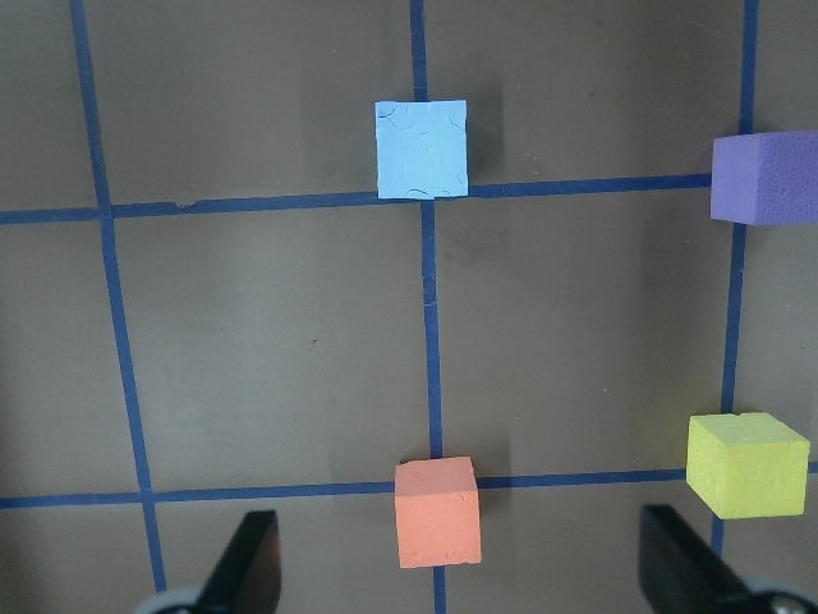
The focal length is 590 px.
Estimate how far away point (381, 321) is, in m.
0.467
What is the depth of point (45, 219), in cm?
45.2
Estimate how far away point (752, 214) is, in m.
0.390
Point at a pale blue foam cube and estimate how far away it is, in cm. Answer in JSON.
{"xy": [422, 134], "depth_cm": 38.1}
